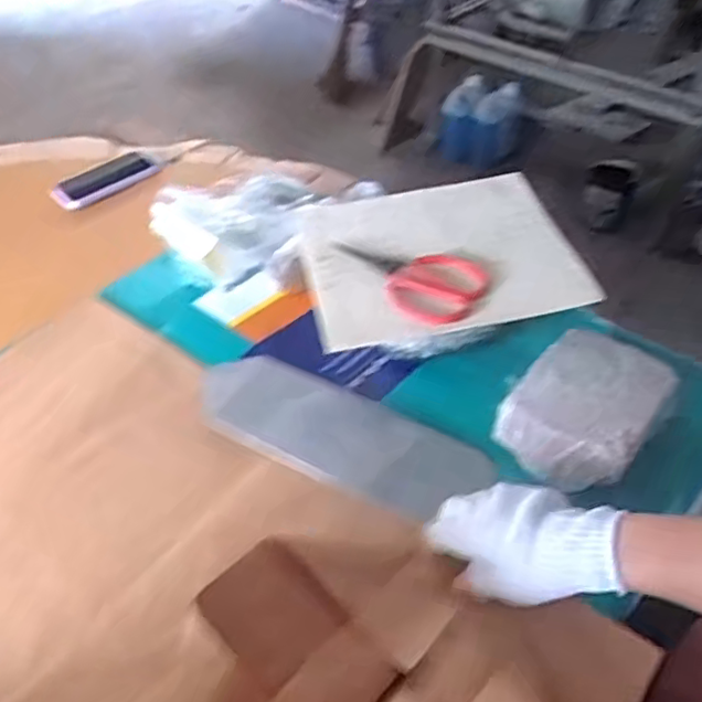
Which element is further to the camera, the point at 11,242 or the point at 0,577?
the point at 11,242

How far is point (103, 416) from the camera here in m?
0.710

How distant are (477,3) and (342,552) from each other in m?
1.715

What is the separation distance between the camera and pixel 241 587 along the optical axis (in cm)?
48.0

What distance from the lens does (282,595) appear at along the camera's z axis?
0.491 meters

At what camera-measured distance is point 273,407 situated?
69.3 centimetres

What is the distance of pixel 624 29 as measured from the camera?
76.84 inches

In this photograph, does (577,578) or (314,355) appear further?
(314,355)

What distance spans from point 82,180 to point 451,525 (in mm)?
867

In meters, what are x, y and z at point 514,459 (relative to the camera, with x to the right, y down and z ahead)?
(0.152, 0.101, 0.637)

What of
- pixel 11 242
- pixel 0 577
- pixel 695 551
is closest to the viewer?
pixel 695 551

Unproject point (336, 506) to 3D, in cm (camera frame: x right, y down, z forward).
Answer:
(-1.4, 14.3, 63.3)

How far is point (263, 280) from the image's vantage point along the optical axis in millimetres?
872

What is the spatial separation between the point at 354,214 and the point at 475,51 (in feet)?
4.948

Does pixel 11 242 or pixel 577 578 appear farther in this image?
pixel 11 242

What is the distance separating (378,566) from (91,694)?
23.7 cm

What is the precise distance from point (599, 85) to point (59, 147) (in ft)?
4.376

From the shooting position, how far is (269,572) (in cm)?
49.5

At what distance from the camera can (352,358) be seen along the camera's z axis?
0.728 m

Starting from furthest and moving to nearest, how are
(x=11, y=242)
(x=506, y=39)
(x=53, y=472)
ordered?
(x=506, y=39) > (x=11, y=242) > (x=53, y=472)

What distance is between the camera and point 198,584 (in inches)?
23.04

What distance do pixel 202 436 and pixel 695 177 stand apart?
1.520m

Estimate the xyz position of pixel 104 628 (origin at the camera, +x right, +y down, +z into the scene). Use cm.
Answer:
(-20.2, 22.7, 56.1)
